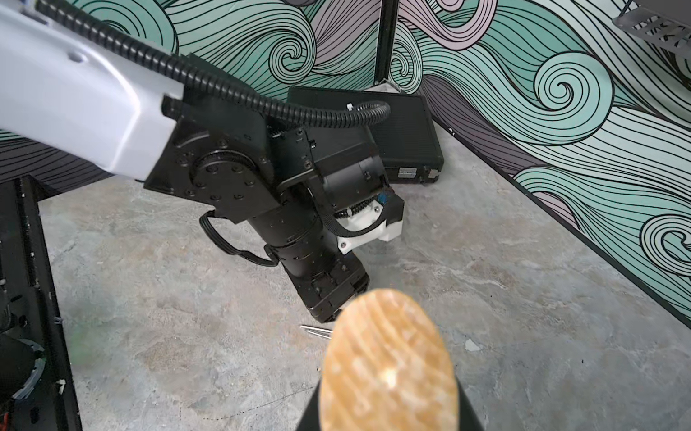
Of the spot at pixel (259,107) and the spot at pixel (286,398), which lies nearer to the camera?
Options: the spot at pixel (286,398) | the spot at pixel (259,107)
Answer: the spot at pixel (259,107)
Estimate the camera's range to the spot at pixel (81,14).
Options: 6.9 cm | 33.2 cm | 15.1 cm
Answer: 15.1 cm
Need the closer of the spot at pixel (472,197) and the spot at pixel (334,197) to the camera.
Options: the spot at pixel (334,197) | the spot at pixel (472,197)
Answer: the spot at pixel (334,197)
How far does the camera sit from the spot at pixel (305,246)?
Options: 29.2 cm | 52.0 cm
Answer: 29.2 cm
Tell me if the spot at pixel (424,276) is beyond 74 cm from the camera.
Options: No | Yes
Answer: No
